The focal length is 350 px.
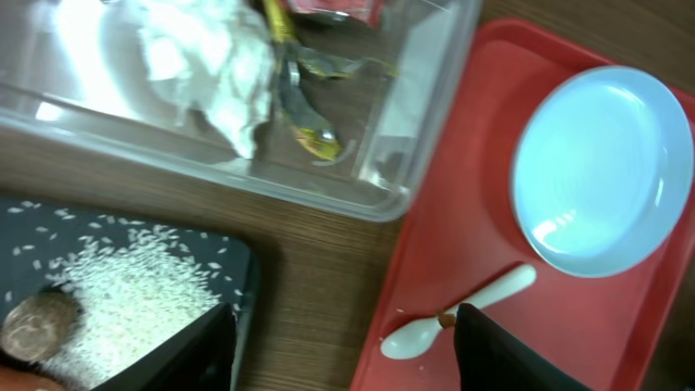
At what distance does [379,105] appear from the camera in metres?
0.283

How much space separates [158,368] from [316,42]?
0.833 feet

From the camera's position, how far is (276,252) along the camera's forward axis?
0.285 meters

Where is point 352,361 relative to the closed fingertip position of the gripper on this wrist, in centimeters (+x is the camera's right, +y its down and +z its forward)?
(0.5, 11.2, 21.6)

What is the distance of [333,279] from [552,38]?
0.891ft

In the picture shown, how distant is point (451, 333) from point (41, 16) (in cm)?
39.9

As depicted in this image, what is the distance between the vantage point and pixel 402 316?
0.312m

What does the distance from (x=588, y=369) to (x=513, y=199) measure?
0.212 meters

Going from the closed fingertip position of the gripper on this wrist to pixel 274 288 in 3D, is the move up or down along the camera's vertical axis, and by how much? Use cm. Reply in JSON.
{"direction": "down", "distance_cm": 4.1}

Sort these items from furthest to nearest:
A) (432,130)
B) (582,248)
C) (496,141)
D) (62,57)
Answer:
(582,248) > (496,141) > (62,57) > (432,130)

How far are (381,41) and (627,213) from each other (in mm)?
286

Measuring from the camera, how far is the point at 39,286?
24.5 cm

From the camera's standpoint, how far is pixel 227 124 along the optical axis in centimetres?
24.5

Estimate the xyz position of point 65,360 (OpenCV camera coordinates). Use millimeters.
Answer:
(-207, 120, 255)

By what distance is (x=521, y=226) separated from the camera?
30.1cm

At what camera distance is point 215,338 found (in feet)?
0.266

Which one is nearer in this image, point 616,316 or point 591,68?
point 591,68

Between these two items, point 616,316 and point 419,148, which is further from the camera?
point 616,316

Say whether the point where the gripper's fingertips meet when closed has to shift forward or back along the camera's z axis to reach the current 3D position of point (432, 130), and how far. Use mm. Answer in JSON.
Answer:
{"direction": "forward", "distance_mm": 97}

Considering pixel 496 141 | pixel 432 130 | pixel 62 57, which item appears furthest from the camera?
pixel 496 141

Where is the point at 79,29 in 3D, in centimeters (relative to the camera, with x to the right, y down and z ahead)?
(-18.3, -11.4, 23.8)

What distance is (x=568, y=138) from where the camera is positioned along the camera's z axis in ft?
1.034

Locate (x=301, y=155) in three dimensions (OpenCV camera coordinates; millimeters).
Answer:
(-37, -32, 277)

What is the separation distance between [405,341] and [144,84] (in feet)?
0.963

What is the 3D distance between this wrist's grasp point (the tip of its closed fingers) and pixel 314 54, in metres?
0.186

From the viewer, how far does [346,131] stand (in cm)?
28.1

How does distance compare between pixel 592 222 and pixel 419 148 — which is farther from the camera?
pixel 592 222
